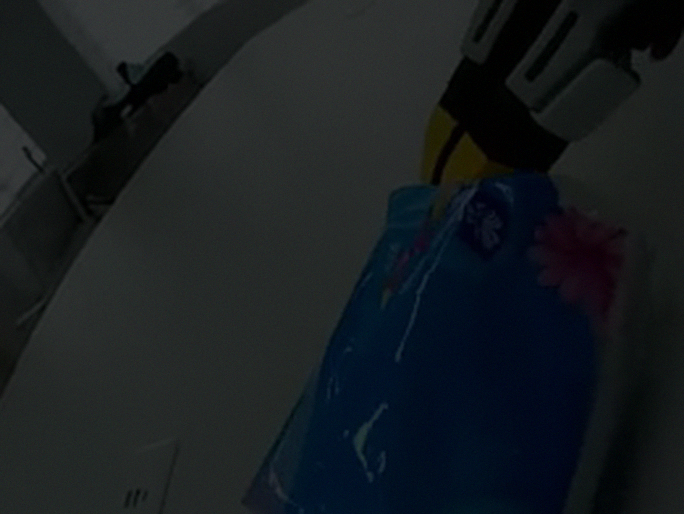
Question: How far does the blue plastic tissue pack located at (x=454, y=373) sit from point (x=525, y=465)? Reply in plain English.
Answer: Straight line: 2.7 cm.

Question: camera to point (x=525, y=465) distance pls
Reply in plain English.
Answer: Around 11.4 cm.

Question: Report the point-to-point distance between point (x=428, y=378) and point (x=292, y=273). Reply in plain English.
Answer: They're about 25.3 cm apart.

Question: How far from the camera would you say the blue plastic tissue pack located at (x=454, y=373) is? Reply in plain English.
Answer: Around 12.4 cm.

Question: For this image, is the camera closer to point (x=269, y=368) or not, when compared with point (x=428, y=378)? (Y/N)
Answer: N

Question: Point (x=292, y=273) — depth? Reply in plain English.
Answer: 37.0 cm from the camera.

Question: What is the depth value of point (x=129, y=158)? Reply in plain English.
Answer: The depth is 230.7 cm.

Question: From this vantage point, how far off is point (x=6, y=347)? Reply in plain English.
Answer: I'd say 260.3 cm.

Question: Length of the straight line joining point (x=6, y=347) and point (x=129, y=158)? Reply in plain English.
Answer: Straight line: 128.2 cm.

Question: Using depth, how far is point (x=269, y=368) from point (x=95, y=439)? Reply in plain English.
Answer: approx 20.7 cm

